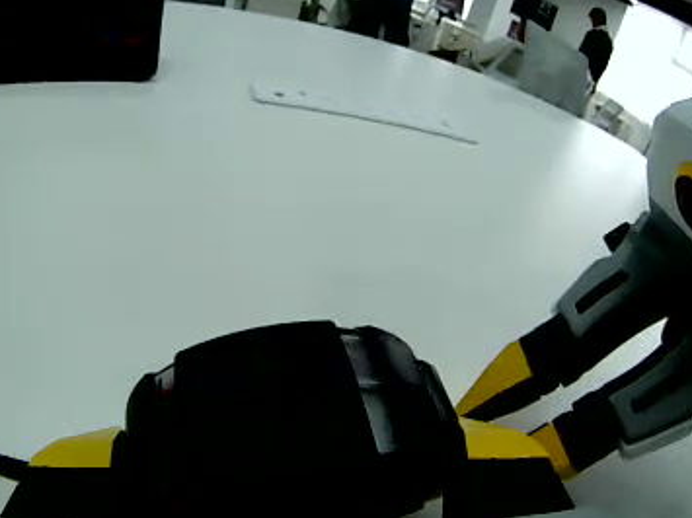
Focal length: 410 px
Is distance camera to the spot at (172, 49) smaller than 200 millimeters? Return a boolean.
False

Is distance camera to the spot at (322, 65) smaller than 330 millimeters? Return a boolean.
False

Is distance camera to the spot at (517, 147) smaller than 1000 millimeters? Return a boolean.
True

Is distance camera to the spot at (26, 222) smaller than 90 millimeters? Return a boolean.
False

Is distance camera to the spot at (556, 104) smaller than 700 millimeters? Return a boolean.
False

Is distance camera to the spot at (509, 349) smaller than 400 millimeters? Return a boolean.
True

